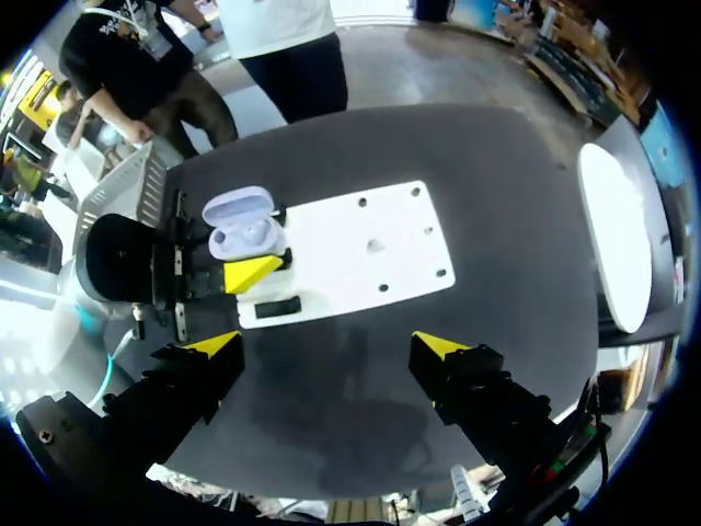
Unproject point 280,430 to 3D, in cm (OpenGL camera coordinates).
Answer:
(-8.0, -25.0, -25.7)

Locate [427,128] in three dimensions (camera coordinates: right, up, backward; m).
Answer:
(0.161, 0.227, -0.346)

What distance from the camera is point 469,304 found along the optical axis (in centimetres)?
27.7

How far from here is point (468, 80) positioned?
120.8 cm

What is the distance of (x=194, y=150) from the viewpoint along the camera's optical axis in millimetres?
874

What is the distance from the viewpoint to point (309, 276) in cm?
30.0

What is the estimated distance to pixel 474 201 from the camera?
1.014 ft

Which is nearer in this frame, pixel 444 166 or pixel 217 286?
pixel 217 286

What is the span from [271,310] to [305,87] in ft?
2.302

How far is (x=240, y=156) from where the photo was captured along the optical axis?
1.198 ft

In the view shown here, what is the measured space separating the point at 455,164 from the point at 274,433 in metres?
0.503

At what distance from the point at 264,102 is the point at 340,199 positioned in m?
1.418

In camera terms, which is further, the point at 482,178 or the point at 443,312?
the point at 482,178

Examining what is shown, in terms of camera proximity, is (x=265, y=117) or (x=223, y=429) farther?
(x=265, y=117)

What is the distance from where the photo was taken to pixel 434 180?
1.058 ft

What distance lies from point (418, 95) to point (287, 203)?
146.0cm

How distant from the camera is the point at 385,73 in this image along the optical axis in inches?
50.94

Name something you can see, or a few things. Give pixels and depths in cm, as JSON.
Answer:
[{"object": "case", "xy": [249, 229], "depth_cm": 14.0}]
